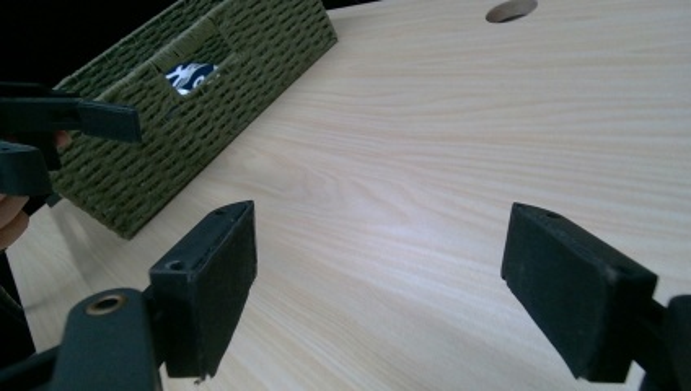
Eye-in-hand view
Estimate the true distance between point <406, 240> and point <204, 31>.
31.9 centimetres.

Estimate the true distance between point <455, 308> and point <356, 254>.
7.5 centimetres.

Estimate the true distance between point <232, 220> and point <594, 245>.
8.1 centimetres.

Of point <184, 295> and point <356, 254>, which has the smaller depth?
Point <184, 295>.

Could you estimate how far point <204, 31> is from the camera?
38.0 centimetres.

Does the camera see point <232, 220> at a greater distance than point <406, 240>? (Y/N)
N.

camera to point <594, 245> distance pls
7.3 centimetres.

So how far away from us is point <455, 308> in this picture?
18.8 centimetres.

